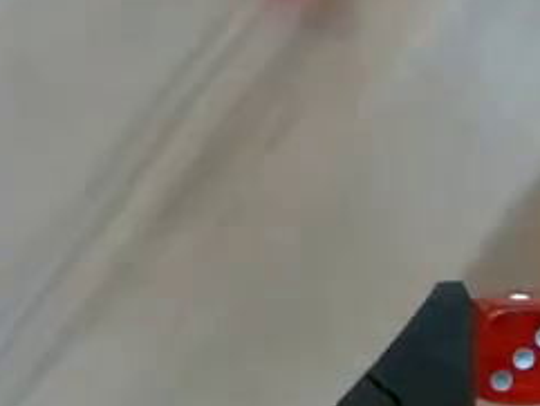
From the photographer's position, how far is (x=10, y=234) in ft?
0.605

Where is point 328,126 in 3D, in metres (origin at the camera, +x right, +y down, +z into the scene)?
(0.015, -0.019, 0.181)

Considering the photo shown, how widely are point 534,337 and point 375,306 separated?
9.1 cm

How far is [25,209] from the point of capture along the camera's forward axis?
0.184 m

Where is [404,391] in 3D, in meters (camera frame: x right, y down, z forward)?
(0.014, 0.019, 0.072)

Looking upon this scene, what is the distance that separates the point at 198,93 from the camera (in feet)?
0.596

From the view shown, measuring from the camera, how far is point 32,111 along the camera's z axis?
0.600ft

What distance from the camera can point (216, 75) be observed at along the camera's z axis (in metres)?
0.181

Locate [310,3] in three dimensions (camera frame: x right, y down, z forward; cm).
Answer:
(1.0, -4.9, 18.0)

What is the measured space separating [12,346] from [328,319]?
7.2 cm

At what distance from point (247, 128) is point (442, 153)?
0.159 ft

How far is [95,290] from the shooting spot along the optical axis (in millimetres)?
184

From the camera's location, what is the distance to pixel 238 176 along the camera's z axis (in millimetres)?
182

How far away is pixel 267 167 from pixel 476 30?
0.063m

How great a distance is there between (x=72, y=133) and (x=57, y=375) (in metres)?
0.057

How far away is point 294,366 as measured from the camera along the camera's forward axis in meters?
0.184

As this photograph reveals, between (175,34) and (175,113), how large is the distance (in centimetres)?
1.8

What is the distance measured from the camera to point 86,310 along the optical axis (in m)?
0.185
